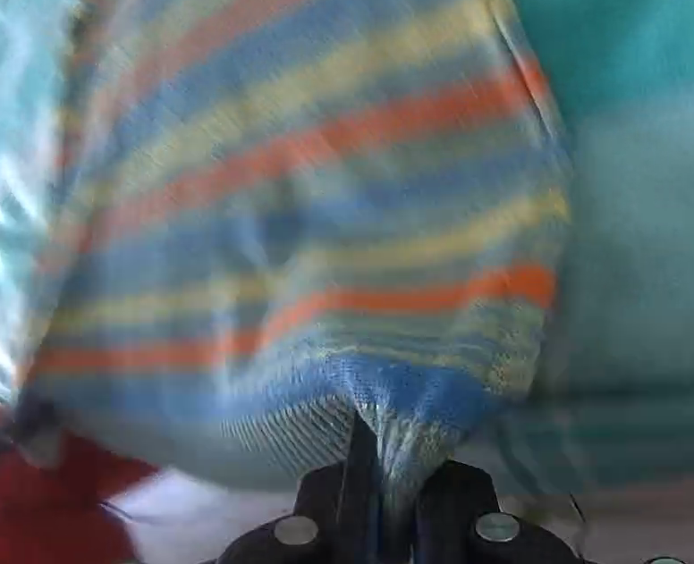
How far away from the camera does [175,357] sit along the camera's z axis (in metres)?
0.231

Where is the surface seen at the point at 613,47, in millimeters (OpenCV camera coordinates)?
(70, -63, 124)

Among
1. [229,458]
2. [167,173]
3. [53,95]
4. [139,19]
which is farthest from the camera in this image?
[53,95]

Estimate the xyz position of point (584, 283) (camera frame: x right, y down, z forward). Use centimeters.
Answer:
(5.8, 0.1, 12.7)

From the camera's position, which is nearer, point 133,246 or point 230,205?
point 230,205

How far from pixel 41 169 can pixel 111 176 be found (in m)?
0.162

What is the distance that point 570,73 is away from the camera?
0.132 m

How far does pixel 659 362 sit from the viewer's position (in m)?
0.113

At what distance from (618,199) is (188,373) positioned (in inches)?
7.00

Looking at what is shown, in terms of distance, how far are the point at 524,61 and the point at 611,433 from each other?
0.102 m

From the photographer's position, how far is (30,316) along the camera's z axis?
35.0 cm

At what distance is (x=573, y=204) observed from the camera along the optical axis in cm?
13.0

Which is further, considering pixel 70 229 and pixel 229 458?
pixel 70 229

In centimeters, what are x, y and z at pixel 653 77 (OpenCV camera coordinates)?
(7.7, -5.3, 11.7)

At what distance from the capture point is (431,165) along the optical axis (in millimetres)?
160

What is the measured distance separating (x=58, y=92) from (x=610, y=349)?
41.2cm

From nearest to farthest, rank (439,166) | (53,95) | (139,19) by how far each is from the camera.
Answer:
(439,166)
(139,19)
(53,95)

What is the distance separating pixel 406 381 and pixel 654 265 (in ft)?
0.213

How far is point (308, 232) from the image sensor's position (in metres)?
0.191

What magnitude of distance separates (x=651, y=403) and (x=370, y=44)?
142 millimetres

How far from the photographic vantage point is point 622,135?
0.123 metres

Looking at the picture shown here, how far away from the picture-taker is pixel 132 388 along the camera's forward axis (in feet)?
0.824

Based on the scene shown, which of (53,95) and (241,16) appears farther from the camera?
(53,95)
